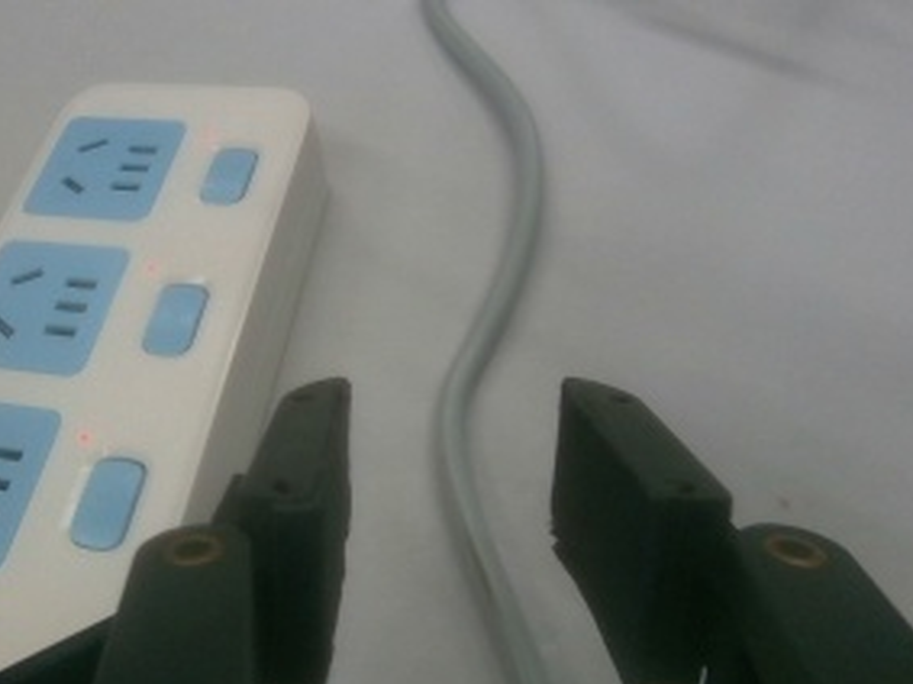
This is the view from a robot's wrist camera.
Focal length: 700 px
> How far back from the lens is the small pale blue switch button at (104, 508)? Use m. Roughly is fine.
0.13 meters.
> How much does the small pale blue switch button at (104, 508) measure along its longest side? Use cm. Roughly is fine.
2 centimeters.
